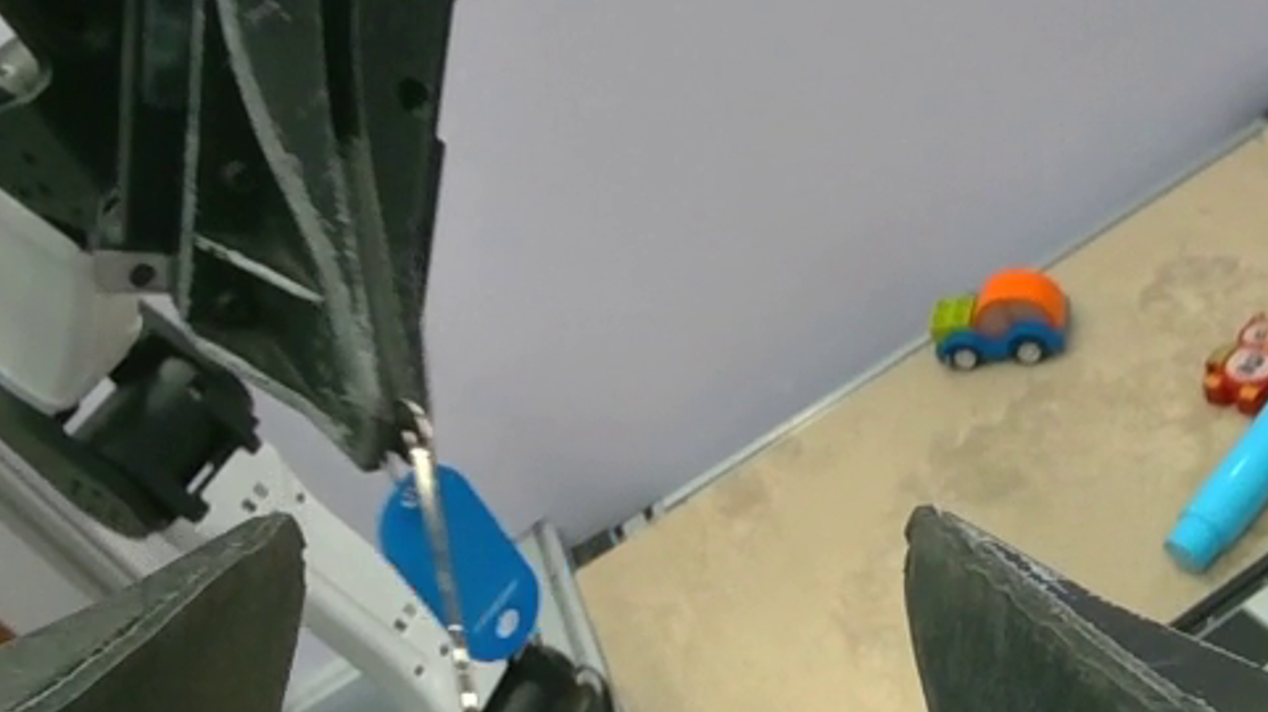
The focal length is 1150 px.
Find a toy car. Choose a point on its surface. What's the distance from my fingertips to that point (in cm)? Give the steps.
Where the fingertips would meet: pixel (591, 593), depth ≈ 14.8 cm
Toy car: pixel (1000, 323), depth ≈ 83.9 cm
Ahead = object depth − fingertip depth = 83.9 − 14.8 = 69.1 cm
Right of the fingertips ≈ 29.1 cm
Down from the fingertips ≈ -7.5 cm
Distance = √(ahead² + right² + down²) = √(69.1² + 29.1² + (-7.5)²) = 75.4 cm
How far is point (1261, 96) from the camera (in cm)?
95.7
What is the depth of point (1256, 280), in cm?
78.8
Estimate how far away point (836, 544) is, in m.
0.813
